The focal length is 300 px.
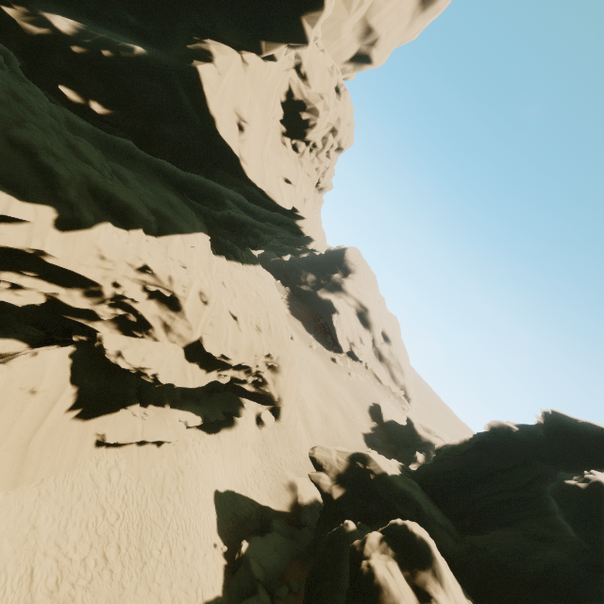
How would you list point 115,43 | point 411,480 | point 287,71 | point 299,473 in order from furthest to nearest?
point 299,473, point 411,480, point 287,71, point 115,43

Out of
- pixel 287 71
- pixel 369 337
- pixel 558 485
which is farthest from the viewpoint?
pixel 369 337

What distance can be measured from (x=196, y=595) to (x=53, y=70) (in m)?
19.5

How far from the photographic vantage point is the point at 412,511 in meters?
16.3

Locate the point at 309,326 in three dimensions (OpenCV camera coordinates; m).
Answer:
(1.43, 4.87, 61.12)

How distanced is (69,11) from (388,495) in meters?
26.1

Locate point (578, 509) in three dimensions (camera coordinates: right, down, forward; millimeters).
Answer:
(11297, 8478, 12359)

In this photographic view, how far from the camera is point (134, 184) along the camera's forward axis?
15859 mm

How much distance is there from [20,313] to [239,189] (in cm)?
1032

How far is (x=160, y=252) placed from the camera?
14156mm

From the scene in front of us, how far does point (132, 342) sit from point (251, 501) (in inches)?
530

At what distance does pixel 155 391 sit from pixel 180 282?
23.5 feet

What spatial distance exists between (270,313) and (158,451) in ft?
36.6

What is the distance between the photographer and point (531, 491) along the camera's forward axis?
16.3 m

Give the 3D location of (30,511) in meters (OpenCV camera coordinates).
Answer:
(-9.27, 7.14, 10.31)

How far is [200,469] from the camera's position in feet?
56.5

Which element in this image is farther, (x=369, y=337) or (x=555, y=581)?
(x=369, y=337)

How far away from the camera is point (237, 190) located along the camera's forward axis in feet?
47.9

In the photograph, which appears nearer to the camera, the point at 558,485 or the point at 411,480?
the point at 558,485

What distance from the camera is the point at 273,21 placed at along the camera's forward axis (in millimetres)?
12375

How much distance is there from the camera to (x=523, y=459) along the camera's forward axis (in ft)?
59.2

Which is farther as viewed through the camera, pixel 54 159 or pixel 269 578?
pixel 269 578

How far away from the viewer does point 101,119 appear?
9961mm
